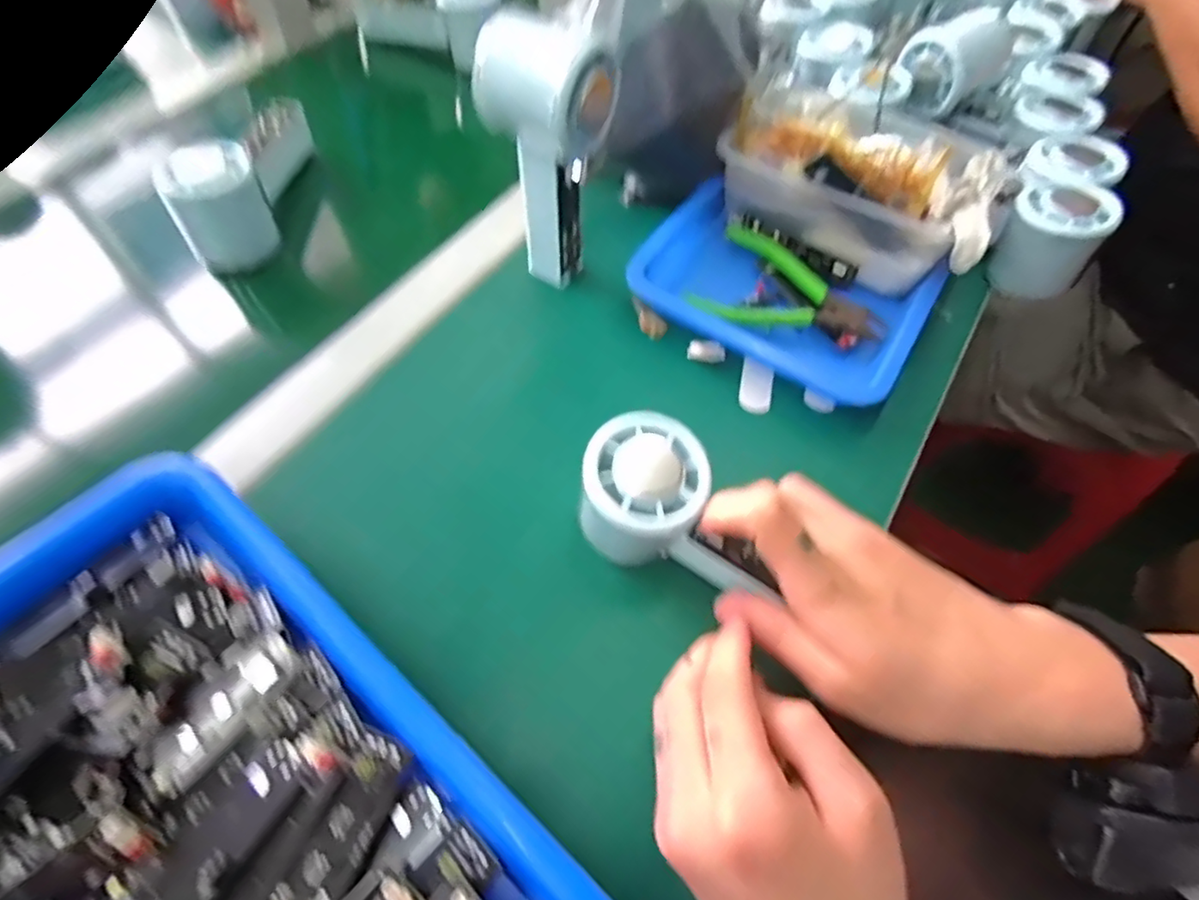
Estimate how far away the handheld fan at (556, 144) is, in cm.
35.5
